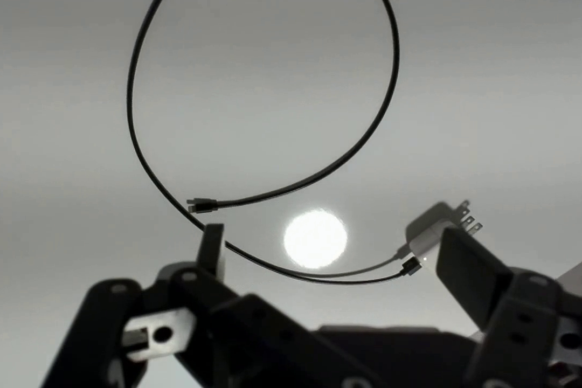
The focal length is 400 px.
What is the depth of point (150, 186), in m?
0.346
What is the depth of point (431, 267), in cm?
36.6
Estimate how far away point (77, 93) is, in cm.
31.0
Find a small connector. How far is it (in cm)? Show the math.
Pixel: (203, 205)
Edges: (188, 205), (218, 205)
Apparent span = 218 − 188 = 30 px
True span ≈ 2.6 cm
Distance from the camera = focal length × true span / apparent span = 400 × 2.6 / 30 = 34.7 cm
